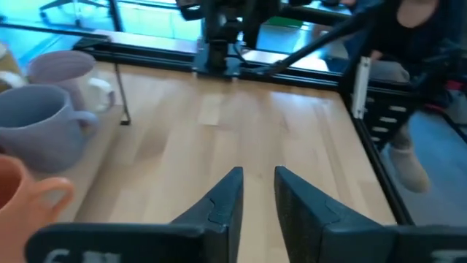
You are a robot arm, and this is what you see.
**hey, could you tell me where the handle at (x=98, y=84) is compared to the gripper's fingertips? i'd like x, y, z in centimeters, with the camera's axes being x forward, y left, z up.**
(25.1, 22.2, 9.5)

